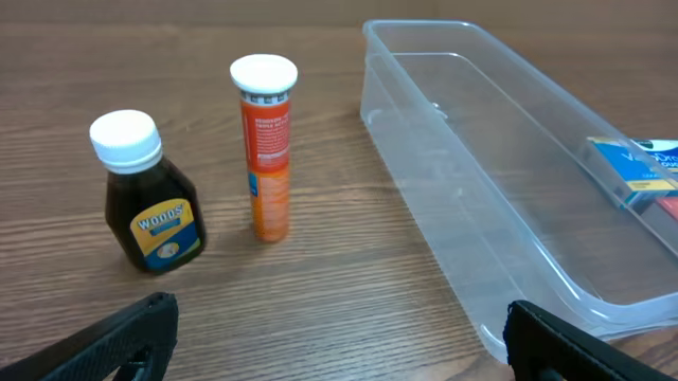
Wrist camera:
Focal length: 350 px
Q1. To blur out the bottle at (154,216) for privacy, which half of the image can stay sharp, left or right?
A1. right

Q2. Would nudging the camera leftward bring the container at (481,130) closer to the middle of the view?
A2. no

